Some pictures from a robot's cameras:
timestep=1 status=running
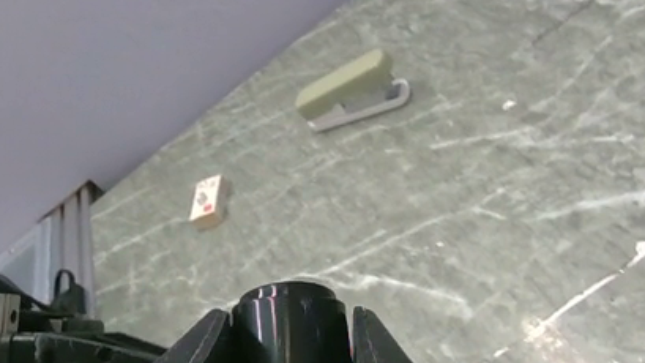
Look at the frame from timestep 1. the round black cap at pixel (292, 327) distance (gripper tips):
12 millimetres.
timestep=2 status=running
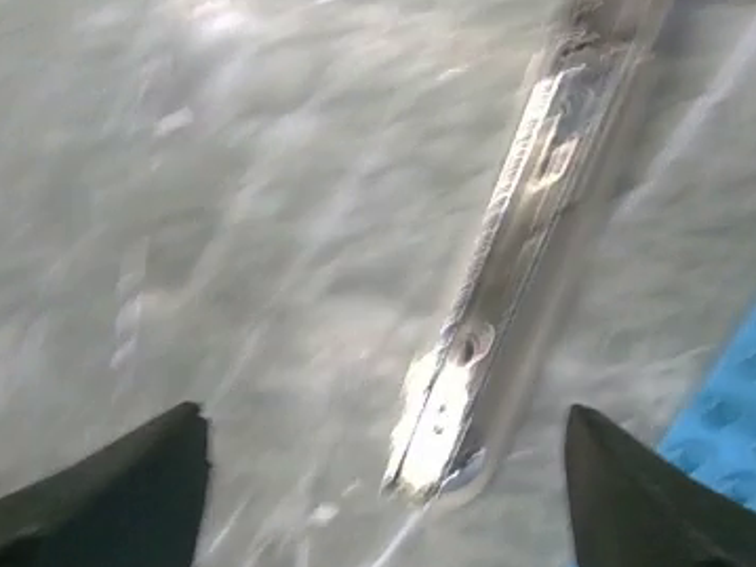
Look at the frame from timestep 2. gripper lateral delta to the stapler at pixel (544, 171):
Right 39 millimetres.
